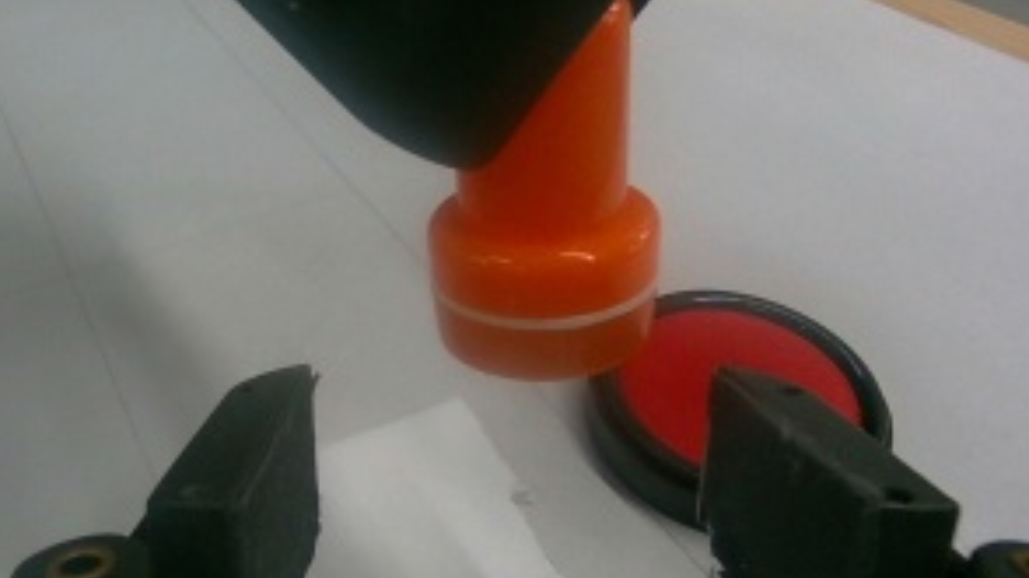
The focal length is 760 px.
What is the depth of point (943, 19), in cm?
39.6
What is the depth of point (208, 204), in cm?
24.3
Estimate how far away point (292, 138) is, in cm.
27.2
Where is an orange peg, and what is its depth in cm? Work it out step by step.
Location: (544, 232)
Edges: (437, 207), (625, 184)
Apparent size = √((625 − 437)² + (207 − 184)²) = 189 px
True size ≈ 2.0 cm
Distance from the camera = focal length × true size / apparent size = 760 × 2.0 / 189 = 8.0 cm
